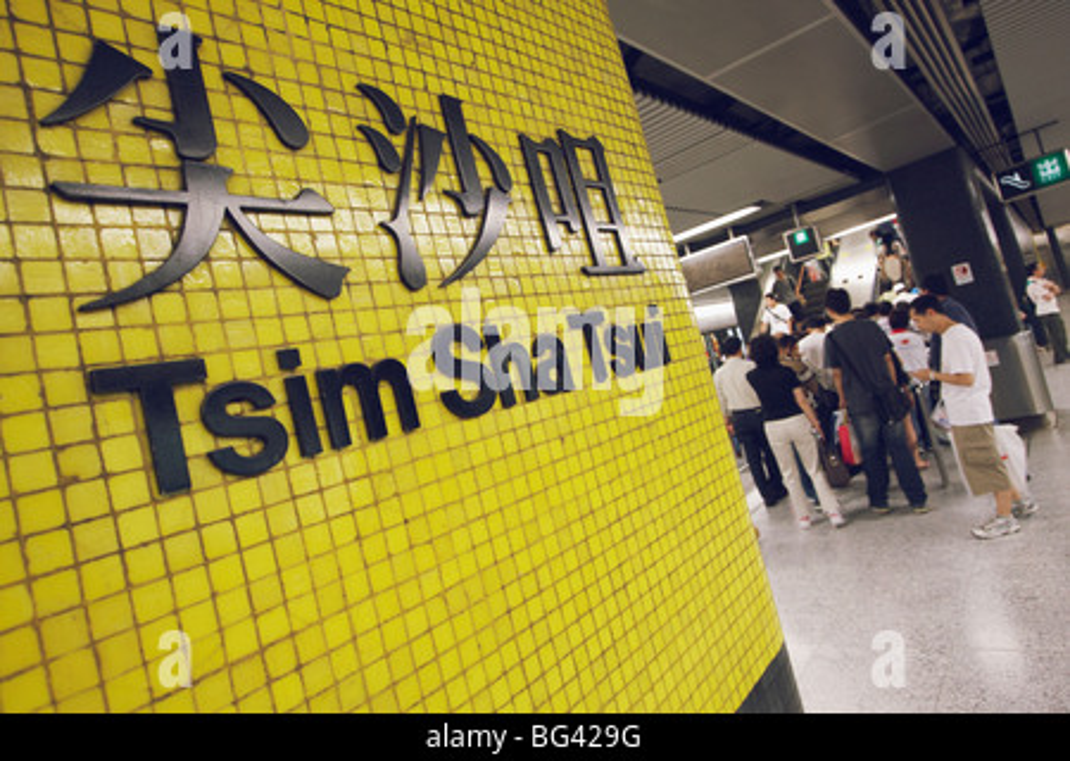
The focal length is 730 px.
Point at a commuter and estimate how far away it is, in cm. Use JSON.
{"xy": [971, 414], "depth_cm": 443.3}
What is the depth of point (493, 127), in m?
2.56
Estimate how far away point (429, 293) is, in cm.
229.2
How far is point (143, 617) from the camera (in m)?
1.83
